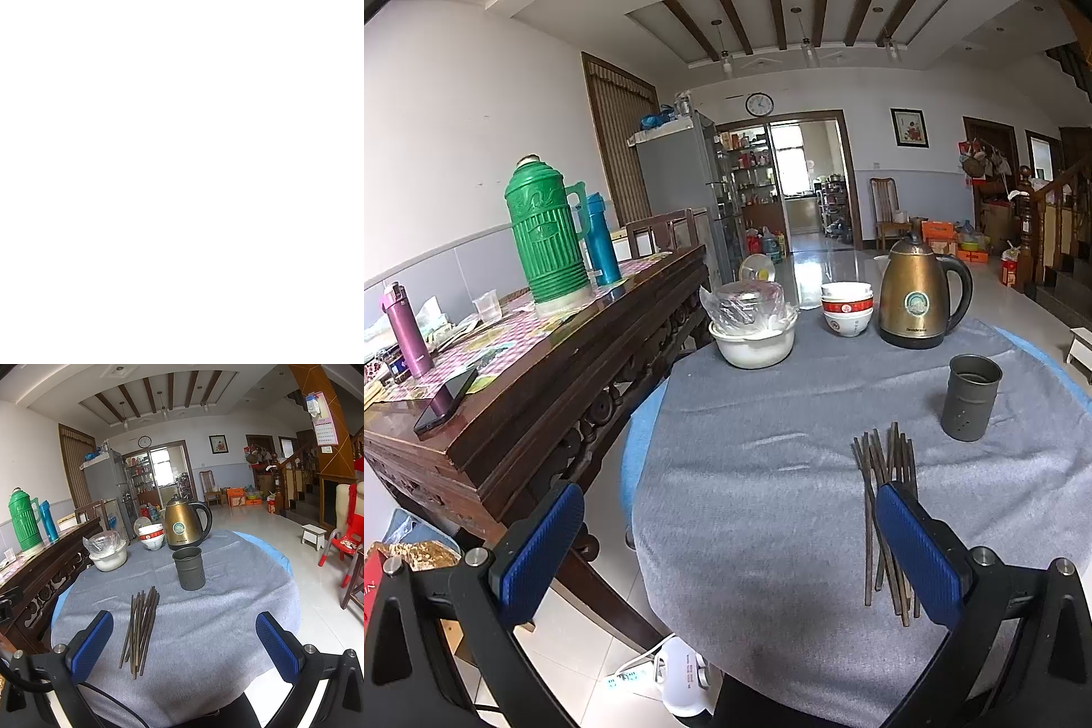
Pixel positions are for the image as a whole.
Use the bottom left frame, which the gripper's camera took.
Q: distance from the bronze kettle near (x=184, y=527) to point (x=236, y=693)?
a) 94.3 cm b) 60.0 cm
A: b)
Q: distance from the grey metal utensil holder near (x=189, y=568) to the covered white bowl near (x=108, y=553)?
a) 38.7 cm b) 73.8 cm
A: a)
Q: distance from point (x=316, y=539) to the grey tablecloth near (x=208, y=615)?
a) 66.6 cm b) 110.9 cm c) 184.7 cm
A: c)
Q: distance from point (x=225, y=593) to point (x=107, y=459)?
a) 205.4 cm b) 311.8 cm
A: b)
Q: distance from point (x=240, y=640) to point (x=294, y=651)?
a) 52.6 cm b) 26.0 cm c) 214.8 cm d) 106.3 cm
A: b)
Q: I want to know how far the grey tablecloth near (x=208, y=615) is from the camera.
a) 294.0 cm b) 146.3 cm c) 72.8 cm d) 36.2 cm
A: d)
